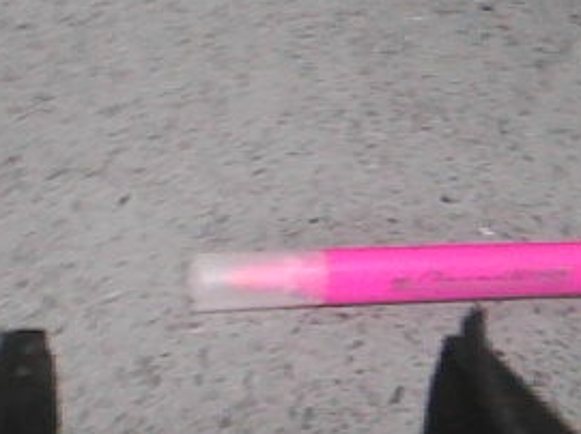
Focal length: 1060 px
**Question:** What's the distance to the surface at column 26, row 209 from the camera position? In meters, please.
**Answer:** Around 0.284 m

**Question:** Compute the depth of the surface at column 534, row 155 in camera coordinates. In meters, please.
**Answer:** Around 0.346 m

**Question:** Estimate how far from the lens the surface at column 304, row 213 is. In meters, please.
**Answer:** Around 0.309 m

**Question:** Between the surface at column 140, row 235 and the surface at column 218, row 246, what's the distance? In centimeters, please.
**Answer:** Around 2.2 cm

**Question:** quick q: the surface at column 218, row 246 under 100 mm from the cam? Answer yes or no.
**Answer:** No

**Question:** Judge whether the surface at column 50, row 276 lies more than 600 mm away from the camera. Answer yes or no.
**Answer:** No

